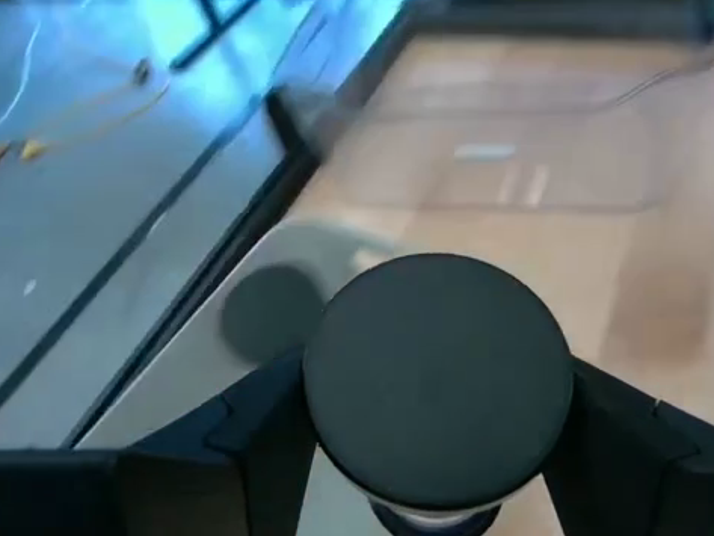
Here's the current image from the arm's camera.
- How far is the black-topped cylinder at pixel <438, 379> from where the picture was taken? Reply in plain English.
- It's roughly 3.2 in from the lens.
- How far is the point at <675, 18> from where the picture was taken? Reply in plain English.
- It's roughly 15.4 in from the lens.
- How far is the point at <200, 138> from where the picture was taken? Reply in plain English.
- It's roughly 83.7 in from the lens.
- How far is the point at <83, 86> from where the picture was taken? Reply in plain English.
- It's roughly 106.5 in from the lens.
- How far is the point at <619, 338> from where the picture was taken? Reply in plain English.
- It's roughly 10.3 in from the lens.
- How far is the point at <204, 278> from where the picture was taken? Reply in plain English.
- It's roughly 13.5 in from the lens.
- Which has the lower depth value, the point at <520, 85> or the point at <196, 79>? Reply in plain English.
- It looks like the point at <520, 85> is nearer.
- Compute the norm of the vector from the point at <204, 278> to the black-topped cylinder at pixel <438, 379>. Reply in plain English.
- roughly 11.3 in
